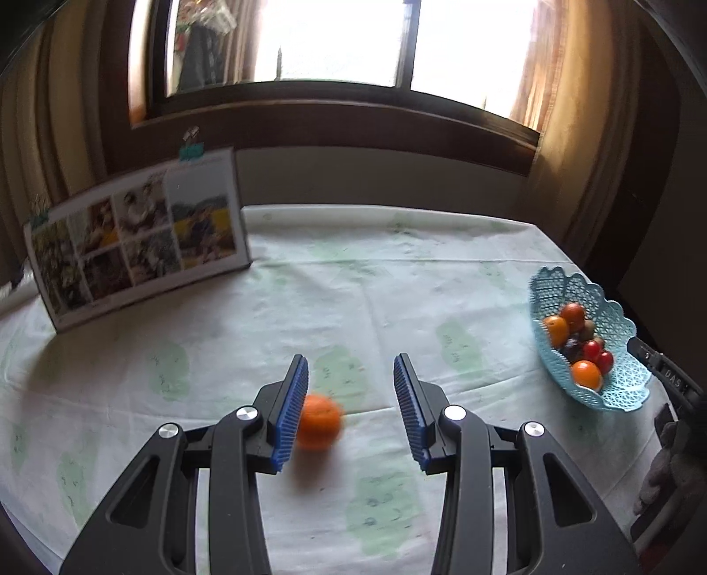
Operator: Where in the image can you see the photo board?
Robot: 137,235
